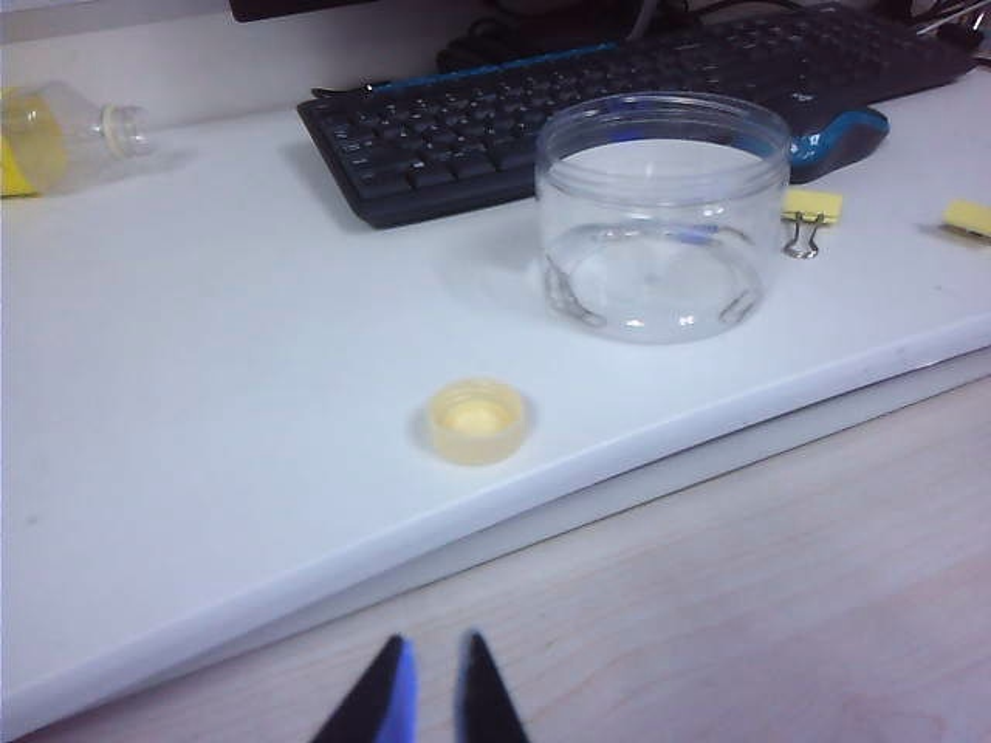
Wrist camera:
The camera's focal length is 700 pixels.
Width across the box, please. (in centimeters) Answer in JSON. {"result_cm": 9.6}
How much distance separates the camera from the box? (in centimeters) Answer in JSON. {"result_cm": 25.8}
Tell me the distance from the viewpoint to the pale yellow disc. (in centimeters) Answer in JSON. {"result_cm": 24.1}
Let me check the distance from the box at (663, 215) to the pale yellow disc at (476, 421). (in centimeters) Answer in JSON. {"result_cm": 10.2}
